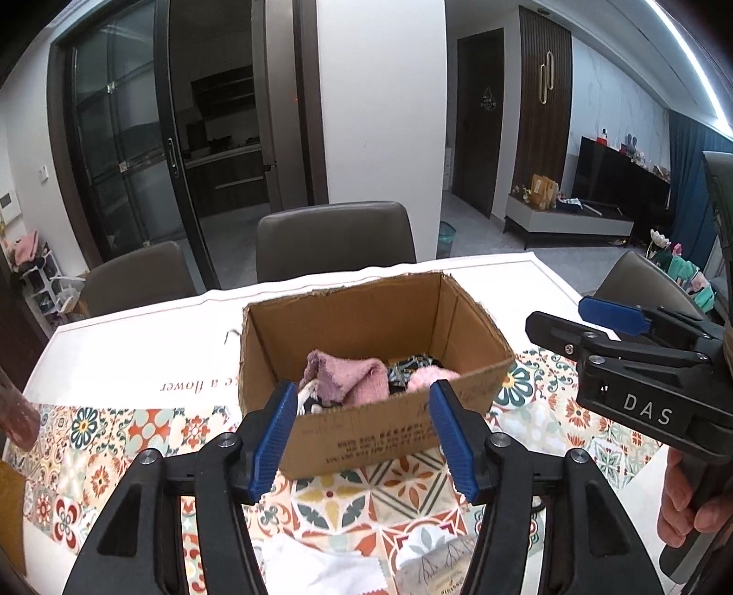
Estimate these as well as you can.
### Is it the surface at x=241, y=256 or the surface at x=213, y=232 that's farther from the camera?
The surface at x=213, y=232.

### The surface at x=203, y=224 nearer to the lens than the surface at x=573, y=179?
No.

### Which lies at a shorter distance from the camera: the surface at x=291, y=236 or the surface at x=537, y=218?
The surface at x=291, y=236.

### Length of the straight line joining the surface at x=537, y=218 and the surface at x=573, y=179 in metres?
Approx. 0.92 m.

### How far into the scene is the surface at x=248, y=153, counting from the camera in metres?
Approx. 2.66 m.

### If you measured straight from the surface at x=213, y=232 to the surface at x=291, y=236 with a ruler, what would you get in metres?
Approx. 2.54 m.

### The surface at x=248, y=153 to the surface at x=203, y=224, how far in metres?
Approx. 0.97 m.

